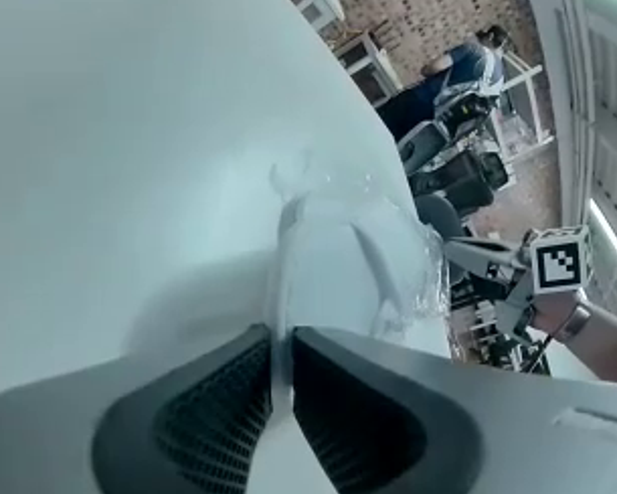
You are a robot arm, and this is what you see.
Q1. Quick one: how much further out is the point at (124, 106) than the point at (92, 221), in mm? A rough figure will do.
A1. 23 millimetres, approximately.

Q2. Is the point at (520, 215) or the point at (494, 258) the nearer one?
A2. The point at (494, 258), by the look of it.

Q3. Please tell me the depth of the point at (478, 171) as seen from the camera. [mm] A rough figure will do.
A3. It's roughly 2222 millimetres from the lens.

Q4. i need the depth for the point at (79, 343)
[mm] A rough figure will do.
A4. I'd say 87 millimetres.

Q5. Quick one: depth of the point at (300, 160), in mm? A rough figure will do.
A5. 269 millimetres from the camera.

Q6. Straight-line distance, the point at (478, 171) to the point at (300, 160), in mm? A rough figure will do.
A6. Straight line: 2427 millimetres.

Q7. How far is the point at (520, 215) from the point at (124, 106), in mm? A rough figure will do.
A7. Roughly 5509 millimetres.

